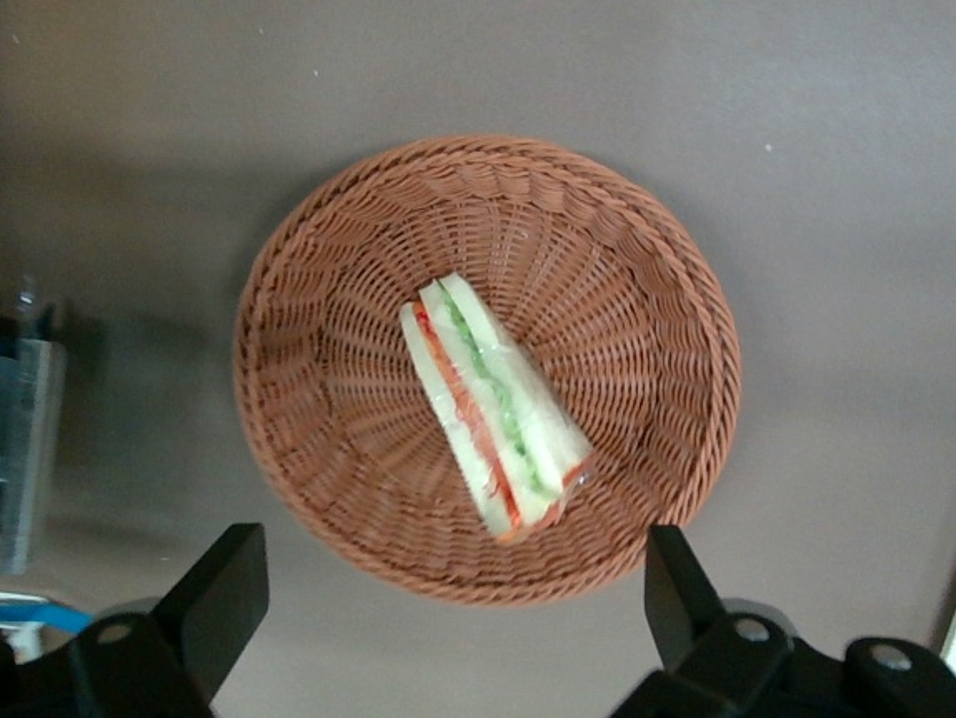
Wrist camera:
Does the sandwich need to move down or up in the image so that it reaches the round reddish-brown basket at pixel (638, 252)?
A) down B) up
B
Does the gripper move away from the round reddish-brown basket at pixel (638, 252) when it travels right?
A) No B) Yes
A
